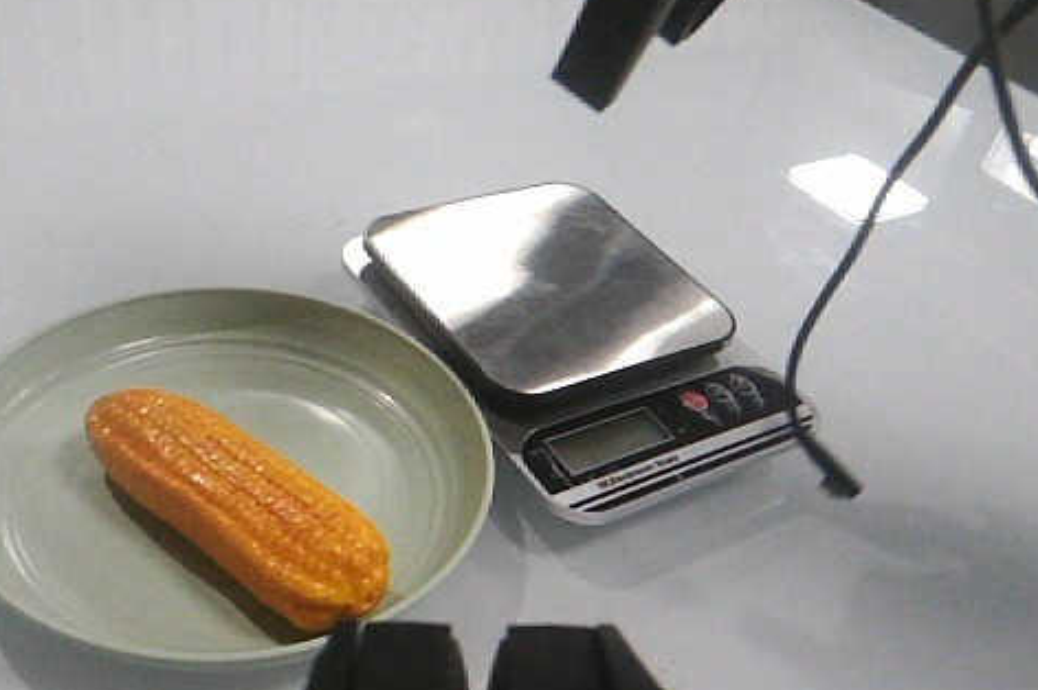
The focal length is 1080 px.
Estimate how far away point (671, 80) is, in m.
0.78
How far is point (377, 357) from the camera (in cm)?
46.7
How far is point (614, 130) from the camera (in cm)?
70.5
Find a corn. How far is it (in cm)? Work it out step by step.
Pixel: (308, 554)
Edge pixels: (201, 549), (275, 450)
Span in the image = sqrt((275 - 201)**2 + (549 - 450)**2) = 124 px
Physical span ~ 4.2 cm
Depth = focal length * physical span / span in the image = 1080 * 4.2 / 124 = 36.6 cm
